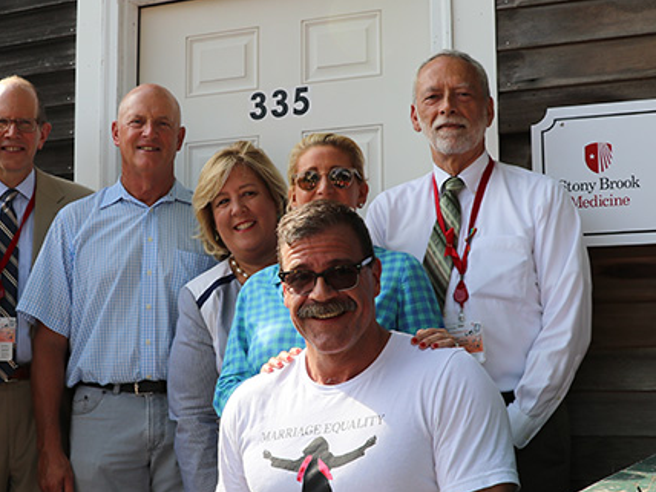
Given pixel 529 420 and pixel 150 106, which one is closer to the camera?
pixel 529 420

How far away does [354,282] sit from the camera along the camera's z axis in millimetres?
1876

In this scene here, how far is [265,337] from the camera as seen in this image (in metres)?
2.26

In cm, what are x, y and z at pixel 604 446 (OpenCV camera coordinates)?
(76, 55, 277)

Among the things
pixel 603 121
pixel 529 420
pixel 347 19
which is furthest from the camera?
pixel 347 19

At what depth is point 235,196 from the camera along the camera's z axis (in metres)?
2.61

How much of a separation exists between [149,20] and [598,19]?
1624mm

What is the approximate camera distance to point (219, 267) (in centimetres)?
269

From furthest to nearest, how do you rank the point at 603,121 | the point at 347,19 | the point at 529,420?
1. the point at 347,19
2. the point at 603,121
3. the point at 529,420

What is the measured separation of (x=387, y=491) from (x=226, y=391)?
666 millimetres

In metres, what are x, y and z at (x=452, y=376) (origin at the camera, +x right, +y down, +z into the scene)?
(0.23, 0.24, 1.82)

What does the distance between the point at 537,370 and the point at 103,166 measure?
5.97 ft

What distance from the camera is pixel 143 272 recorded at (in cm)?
284

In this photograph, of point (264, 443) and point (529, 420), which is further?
point (529, 420)

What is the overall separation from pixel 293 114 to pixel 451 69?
918mm

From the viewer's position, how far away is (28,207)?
308cm

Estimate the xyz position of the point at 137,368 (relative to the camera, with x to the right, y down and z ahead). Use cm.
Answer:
(-53, 34, 274)

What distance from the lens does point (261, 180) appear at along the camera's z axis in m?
2.63

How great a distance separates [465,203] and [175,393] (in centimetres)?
91

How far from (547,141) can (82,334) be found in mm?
1442

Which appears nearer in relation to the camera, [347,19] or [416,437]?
[416,437]

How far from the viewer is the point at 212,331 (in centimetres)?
262

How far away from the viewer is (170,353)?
8.84ft
